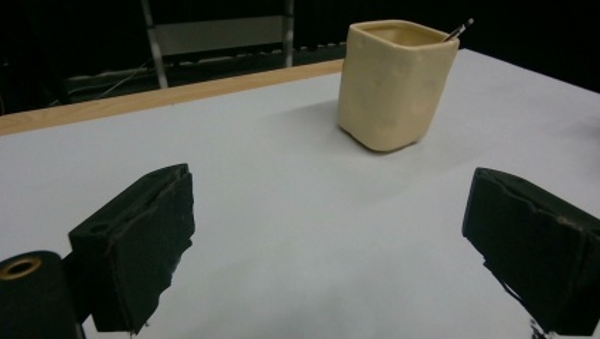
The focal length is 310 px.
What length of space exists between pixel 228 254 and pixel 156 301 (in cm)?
14.7

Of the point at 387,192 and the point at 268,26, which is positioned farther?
the point at 268,26

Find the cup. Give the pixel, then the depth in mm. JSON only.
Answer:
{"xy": [394, 82], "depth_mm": 268}

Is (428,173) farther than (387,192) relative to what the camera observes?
Yes

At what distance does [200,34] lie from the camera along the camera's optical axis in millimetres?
1616

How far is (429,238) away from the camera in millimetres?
238

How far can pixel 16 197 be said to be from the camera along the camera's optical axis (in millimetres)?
248

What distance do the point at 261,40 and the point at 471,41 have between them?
43.85 inches

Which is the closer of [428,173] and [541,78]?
[428,173]

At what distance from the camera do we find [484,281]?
8.28 inches

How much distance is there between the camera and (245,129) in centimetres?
34.7

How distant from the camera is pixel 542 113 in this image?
1.379ft

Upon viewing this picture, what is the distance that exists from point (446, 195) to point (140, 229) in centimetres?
26.9

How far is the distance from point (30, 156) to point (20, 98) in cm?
153.8

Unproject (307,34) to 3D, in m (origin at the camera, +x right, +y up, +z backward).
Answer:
(0.060, 1.066, -2.411)

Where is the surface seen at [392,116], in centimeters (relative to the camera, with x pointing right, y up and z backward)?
(8.7, 5.0, -28.9)

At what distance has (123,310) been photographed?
0.063m

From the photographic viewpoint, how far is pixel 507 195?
3.03 inches
